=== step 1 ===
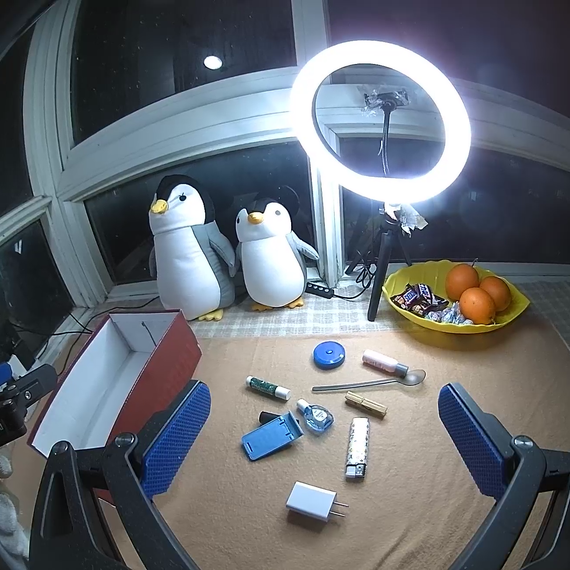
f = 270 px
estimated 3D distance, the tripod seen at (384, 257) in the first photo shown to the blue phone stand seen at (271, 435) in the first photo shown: 336 millimeters
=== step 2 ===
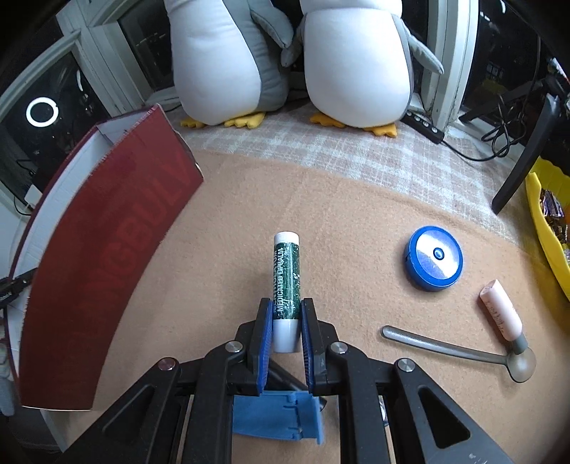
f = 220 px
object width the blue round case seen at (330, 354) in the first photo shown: 50 millimeters
